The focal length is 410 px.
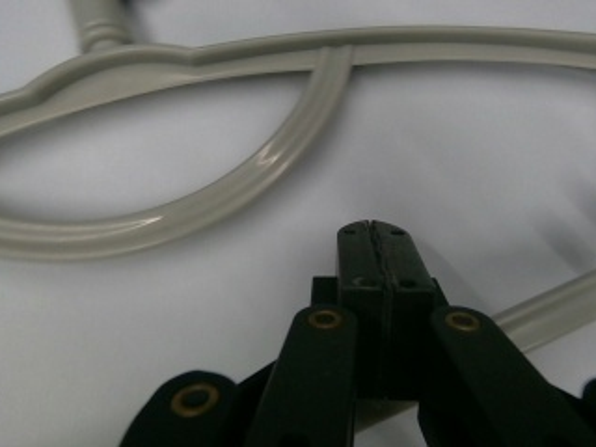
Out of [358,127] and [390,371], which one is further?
[358,127]

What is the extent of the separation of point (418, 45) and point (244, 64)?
0.262 ft

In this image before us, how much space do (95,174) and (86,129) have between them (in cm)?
2.0

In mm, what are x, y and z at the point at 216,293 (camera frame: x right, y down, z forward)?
(-32, 28, 165)

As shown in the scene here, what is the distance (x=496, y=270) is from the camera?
163 mm

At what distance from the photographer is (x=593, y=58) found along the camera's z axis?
0.18 m

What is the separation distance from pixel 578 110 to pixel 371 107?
0.10 metres

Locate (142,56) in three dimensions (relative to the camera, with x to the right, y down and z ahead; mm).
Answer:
(-65, -70, 174)

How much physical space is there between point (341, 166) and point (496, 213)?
0.07 meters

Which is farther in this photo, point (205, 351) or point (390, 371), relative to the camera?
point (205, 351)

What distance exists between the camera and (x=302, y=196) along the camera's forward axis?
0.18 meters

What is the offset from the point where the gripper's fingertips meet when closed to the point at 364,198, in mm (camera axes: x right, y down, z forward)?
(11, -17, 63)

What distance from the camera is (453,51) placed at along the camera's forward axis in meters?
0.18

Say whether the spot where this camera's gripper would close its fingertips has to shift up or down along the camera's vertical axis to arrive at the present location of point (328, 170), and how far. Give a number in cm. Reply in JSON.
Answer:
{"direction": "up", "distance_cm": 3.0}

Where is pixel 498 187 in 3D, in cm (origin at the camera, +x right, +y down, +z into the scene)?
(9.0, -1.6, 17.6)

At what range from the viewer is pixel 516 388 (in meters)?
0.05

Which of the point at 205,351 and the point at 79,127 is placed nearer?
the point at 205,351

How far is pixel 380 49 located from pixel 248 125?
2.77 inches

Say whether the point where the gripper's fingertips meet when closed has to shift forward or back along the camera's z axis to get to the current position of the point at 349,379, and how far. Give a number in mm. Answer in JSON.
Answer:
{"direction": "back", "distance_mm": 53}

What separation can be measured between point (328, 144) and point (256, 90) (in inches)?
1.67

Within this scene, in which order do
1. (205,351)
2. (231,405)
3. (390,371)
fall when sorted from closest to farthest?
(231,405) < (390,371) < (205,351)

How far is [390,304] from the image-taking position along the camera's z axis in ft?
0.26

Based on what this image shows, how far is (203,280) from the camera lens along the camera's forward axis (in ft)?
0.55

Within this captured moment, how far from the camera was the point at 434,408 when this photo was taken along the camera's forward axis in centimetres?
7.0

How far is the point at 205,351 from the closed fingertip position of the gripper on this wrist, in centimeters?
7.5

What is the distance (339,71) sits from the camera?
0.590 feet

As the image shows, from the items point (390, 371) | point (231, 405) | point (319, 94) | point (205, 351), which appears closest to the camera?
point (231, 405)
